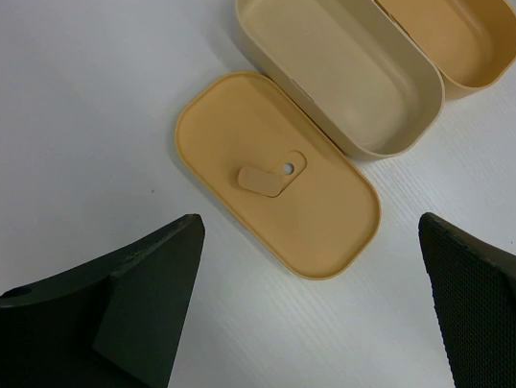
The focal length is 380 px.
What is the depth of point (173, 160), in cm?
30.1
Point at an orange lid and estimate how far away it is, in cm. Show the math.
Location: (246, 140)
Endpoints: (201, 94), (357, 256)
Span in the image = sqrt((357 - 201)**2 + (256 - 94)**2) = 225 px
Real span ~ 18.7 cm
Depth = focal length * real span / span in the image = 380 * 18.7 / 225 = 31.6 cm
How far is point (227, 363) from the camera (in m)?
0.295
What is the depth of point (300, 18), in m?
0.334
